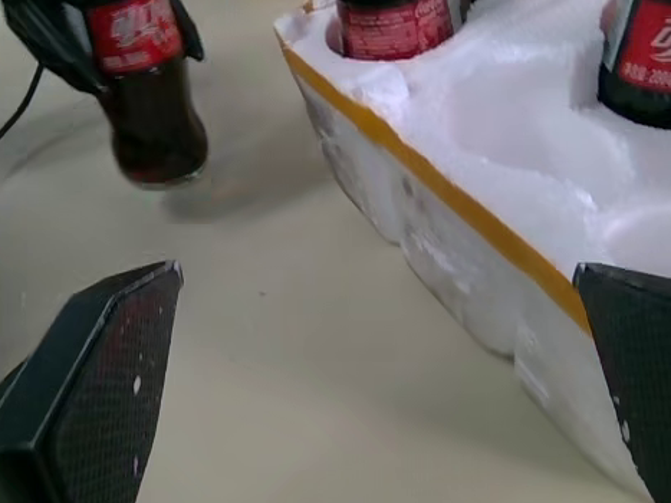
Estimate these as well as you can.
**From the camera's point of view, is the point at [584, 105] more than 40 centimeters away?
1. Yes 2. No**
2. No

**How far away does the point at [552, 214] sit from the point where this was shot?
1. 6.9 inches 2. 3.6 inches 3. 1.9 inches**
1. 6.9 inches

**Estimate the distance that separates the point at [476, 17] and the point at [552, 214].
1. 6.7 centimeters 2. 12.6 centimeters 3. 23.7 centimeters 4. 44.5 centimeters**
2. 12.6 centimeters

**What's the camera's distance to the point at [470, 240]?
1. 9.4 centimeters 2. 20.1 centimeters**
2. 20.1 centimeters

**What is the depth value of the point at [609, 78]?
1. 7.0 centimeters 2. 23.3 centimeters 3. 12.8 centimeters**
2. 23.3 centimeters

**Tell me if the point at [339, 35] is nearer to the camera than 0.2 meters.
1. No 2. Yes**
1. No

